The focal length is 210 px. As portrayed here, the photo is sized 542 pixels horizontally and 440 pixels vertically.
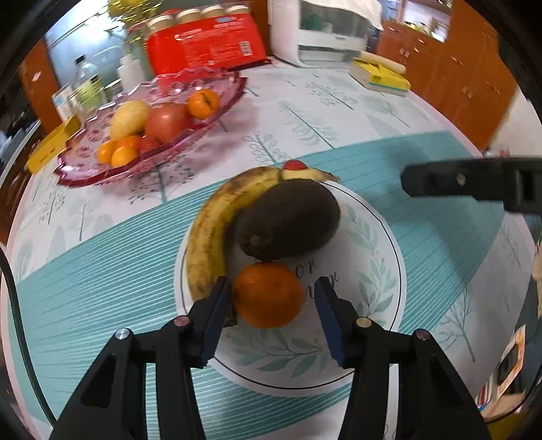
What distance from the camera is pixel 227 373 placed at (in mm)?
123

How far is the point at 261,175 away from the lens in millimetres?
165

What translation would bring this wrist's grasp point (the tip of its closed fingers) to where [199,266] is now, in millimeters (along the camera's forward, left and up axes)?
(3, 48, 10)

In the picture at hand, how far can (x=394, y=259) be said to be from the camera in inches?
6.57

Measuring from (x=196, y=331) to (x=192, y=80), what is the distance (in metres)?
0.357

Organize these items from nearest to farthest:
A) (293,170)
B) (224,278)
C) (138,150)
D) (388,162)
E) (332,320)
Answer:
1. (332,320)
2. (224,278)
3. (293,170)
4. (138,150)
5. (388,162)

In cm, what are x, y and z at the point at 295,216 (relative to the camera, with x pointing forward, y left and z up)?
(12.6, -1.6, 0.8)

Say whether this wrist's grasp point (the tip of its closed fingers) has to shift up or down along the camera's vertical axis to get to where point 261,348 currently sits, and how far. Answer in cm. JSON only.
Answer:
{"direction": "down", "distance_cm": 5.1}

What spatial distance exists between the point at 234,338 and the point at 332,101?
0.384m

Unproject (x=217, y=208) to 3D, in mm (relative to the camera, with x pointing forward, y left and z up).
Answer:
(154, 39, 16)

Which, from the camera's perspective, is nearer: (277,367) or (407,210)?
(277,367)

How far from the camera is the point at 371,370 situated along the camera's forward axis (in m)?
0.050

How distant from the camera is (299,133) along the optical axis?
25.4cm

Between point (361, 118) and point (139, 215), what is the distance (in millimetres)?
351

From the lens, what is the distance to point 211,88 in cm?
25.2

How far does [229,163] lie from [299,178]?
0.359ft

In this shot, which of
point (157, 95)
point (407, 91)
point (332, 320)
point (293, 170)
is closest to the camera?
point (332, 320)

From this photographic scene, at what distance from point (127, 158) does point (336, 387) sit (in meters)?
0.288

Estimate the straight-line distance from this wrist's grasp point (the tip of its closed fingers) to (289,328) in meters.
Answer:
0.042

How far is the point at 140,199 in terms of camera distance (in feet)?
0.658

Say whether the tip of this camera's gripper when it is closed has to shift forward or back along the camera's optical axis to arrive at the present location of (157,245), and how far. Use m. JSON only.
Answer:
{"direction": "forward", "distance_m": 0.042}

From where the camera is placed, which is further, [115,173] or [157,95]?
[157,95]

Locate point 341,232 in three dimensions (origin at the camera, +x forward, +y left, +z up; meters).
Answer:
(0.181, -0.065, -0.002)

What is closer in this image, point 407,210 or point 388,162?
point 407,210

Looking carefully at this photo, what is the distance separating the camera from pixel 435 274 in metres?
0.158

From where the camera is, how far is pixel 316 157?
23.1 cm

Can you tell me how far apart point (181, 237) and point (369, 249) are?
171 millimetres
